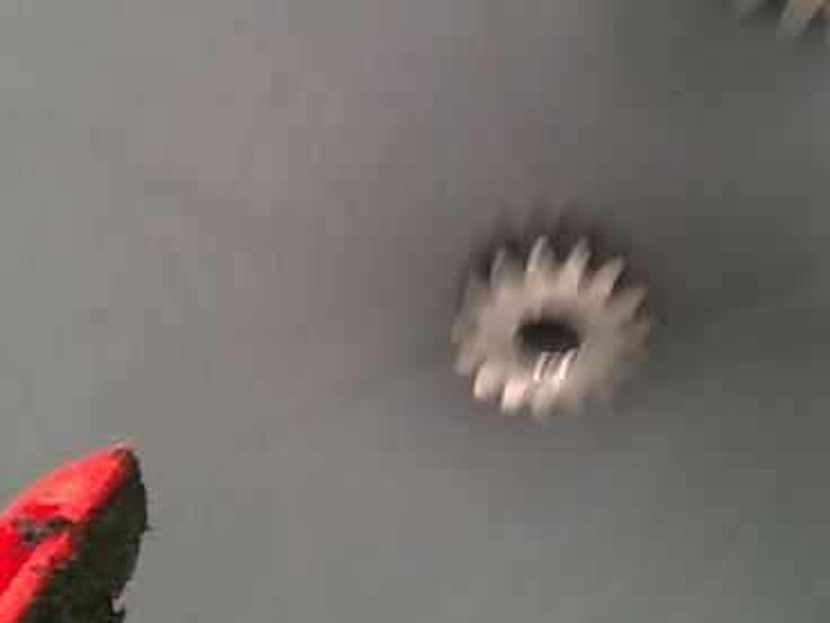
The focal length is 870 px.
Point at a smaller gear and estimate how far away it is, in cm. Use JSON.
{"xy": [551, 332], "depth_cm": 19.6}
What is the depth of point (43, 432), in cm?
24.3
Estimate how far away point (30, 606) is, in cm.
7.1
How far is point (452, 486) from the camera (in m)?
0.245
